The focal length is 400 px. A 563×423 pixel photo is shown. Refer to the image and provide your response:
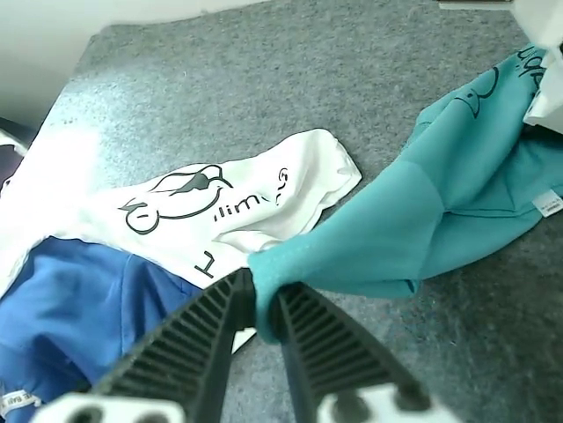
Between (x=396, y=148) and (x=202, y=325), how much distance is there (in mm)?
266

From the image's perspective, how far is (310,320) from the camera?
0.346 ft

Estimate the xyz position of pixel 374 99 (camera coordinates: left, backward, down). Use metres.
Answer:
(-0.086, -0.361, -0.103)

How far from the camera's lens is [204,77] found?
45.5 cm

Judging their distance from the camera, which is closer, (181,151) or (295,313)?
(295,313)

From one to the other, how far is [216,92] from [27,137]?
44.9 cm

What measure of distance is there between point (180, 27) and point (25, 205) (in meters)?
0.291

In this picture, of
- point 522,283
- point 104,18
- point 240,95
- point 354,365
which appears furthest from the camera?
point 104,18

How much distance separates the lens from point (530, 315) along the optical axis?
0.238 metres

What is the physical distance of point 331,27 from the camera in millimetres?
428

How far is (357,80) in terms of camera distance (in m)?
0.379

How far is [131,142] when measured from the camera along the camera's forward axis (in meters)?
0.437

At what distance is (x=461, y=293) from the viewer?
25.7cm

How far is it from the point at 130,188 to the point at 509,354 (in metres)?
0.334

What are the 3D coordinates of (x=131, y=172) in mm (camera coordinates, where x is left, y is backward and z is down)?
(154, -413, -42)

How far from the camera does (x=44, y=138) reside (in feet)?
1.620

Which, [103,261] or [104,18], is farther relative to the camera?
[104,18]

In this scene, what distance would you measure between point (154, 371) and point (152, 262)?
0.217 m

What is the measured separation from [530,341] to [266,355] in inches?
6.41

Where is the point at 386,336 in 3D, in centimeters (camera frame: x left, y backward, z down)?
(-6.9, -25.7, 8.0)

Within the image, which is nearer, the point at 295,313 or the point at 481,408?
the point at 295,313

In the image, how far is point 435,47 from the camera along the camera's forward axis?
36.9cm

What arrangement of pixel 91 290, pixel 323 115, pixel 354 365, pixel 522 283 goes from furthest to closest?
1. pixel 323 115
2. pixel 91 290
3. pixel 522 283
4. pixel 354 365
